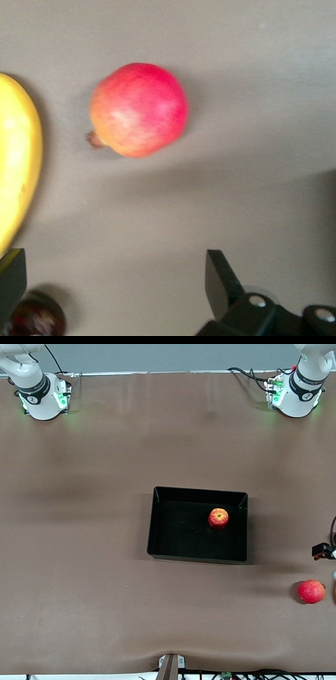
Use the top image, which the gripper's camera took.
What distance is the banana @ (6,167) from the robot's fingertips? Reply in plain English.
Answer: The distance from the fingertips to the banana @ (6,167) is 14.5 centimeters.
